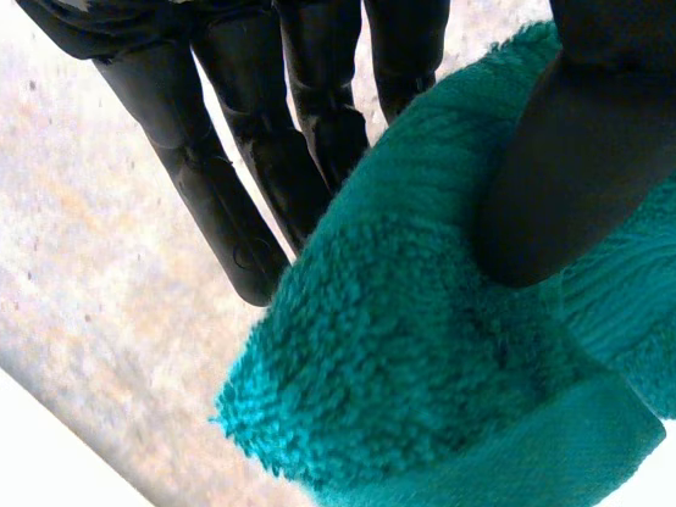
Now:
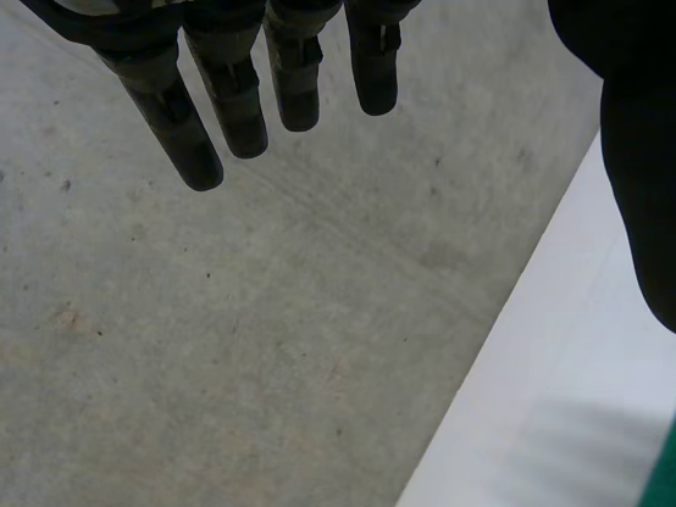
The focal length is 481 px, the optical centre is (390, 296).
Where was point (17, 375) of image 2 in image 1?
[183, 285]
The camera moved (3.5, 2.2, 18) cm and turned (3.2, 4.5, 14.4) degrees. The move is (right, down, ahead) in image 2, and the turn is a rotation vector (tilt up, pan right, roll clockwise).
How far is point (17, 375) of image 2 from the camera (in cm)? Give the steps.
Same point in image 1: (183, 285)
Lens distortion: small
With the camera's turn undone = (183, 285) rotated by (-3.2, -4.5, -14.4) degrees = (144, 371)
Shift in x = 144 - 17 = 127 px
Pixels from centre = 144 - 390 = -246 px
Depth = (focal length · move right - pixels from centre · move ahead) / shift = (481 · 3.5 - (-246) · 18) / 127 = (1683.5 - (-4428)) / 127 = 6111.5 / 127 = 48.1 cm
